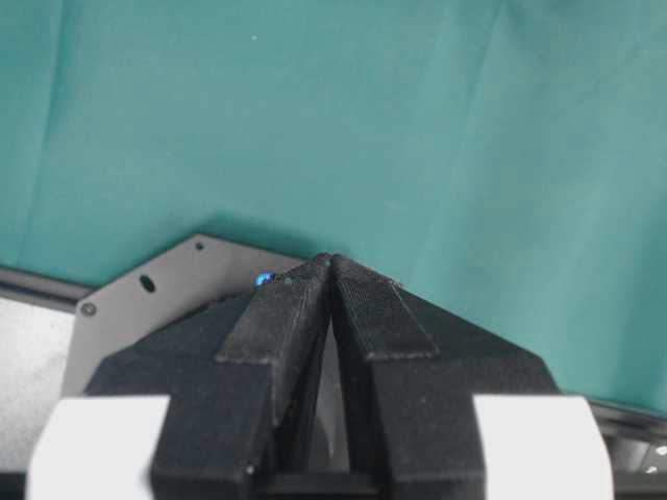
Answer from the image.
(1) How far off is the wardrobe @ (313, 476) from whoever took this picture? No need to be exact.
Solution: No wardrobe in view, so I can't say.
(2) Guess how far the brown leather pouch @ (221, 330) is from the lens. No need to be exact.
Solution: I'd need a view that shows the brown leather pouch, and this one doesn't.
(3) how far away is the grey plate @ (157, 286) from the camera in this shot
No need to be exact.
Solution: 45 cm
